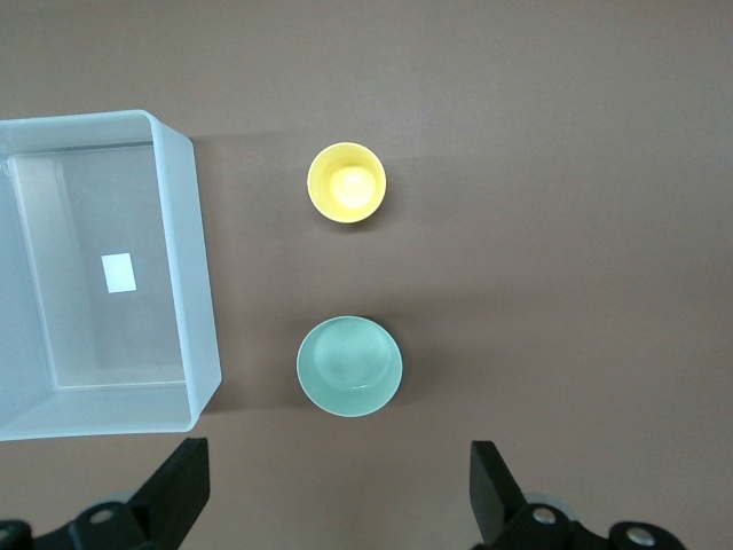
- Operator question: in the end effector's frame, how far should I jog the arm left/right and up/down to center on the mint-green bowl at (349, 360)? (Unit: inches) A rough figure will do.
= left by 1, down by 3
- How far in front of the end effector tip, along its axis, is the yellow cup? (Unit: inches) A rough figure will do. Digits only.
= 14
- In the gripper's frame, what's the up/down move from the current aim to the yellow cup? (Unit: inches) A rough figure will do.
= up by 6
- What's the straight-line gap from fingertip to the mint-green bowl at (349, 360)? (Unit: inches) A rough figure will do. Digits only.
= 15
